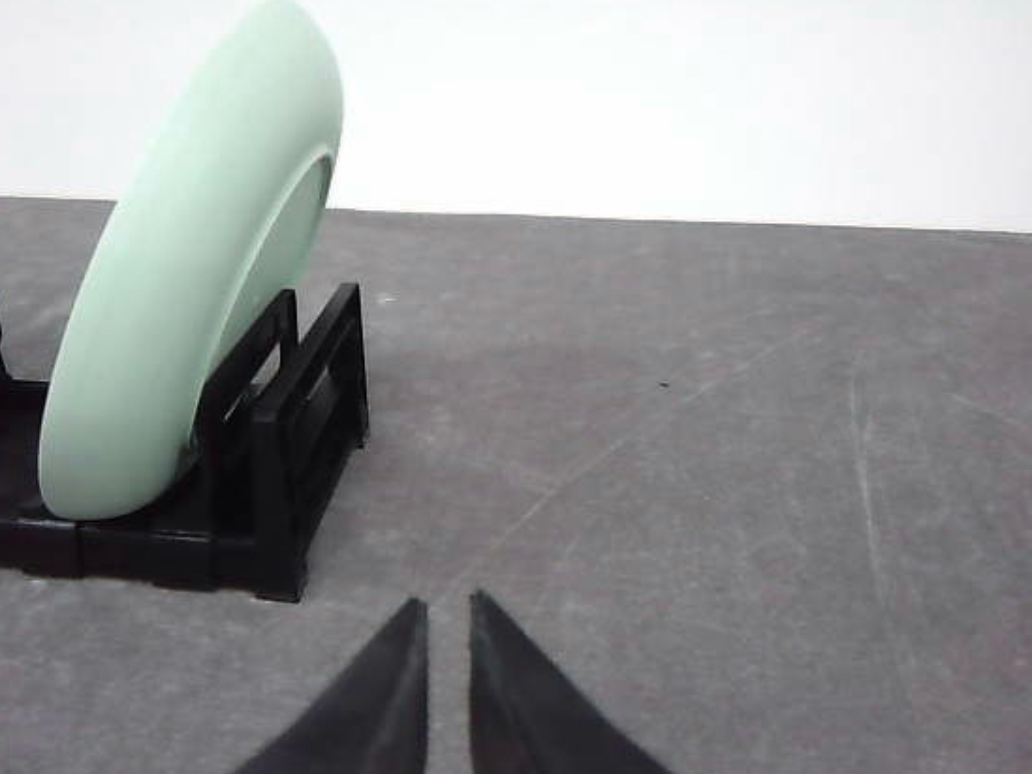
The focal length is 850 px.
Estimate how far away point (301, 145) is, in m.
0.269
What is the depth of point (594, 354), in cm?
48.6
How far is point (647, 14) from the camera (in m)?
0.631
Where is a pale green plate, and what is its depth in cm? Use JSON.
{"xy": [215, 222], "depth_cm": 23.4}
